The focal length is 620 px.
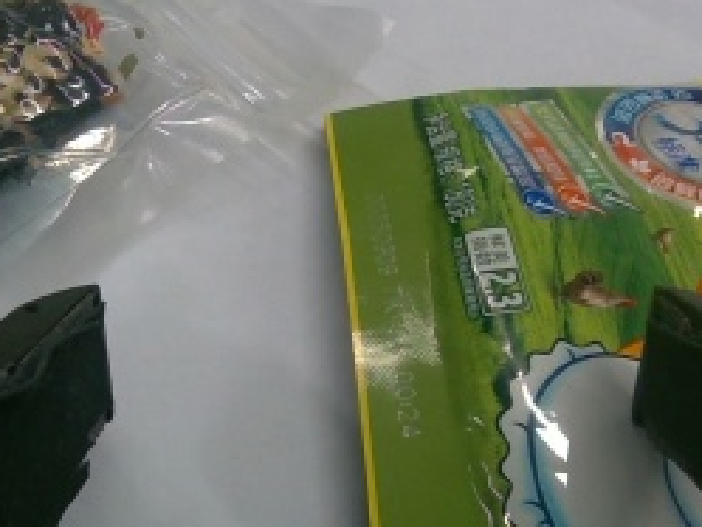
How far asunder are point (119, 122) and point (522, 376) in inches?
4.54

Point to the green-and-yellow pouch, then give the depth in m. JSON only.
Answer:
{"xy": [624, 291], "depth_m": 0.112}

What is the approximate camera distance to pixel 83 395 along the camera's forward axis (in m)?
0.080

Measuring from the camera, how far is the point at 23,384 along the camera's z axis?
0.066 meters

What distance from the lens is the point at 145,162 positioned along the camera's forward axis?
15.0 cm

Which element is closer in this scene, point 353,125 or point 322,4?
point 353,125

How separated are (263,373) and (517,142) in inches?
2.86

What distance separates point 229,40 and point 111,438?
113 mm

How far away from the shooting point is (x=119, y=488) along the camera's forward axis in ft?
0.366

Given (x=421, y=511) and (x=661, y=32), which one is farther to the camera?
(x=661, y=32)

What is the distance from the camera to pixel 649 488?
0.096 metres

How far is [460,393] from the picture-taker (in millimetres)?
105

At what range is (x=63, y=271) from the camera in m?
0.133

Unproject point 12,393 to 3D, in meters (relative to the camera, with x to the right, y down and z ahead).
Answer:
(-0.036, 0.014, 0.064)

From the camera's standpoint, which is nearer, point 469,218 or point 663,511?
point 663,511

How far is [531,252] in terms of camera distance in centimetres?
11.7

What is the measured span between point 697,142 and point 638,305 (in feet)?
0.152

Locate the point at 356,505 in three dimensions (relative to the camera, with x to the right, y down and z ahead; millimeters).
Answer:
(1, 45, 113)
